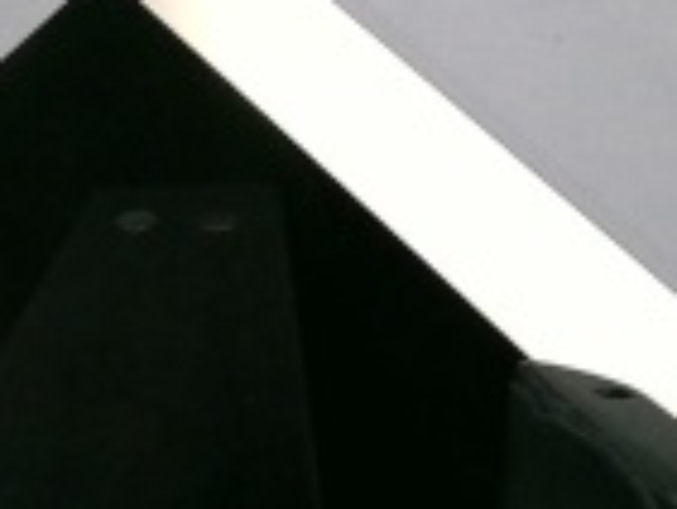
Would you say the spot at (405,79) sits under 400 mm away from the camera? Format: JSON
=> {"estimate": true}
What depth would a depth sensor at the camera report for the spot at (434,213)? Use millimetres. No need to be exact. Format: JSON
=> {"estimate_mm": 219}
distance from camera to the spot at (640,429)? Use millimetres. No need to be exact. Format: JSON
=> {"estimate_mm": 91}
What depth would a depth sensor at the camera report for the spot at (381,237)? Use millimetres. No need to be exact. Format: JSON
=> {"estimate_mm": 217}
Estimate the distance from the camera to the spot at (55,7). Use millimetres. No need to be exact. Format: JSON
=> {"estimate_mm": 236}
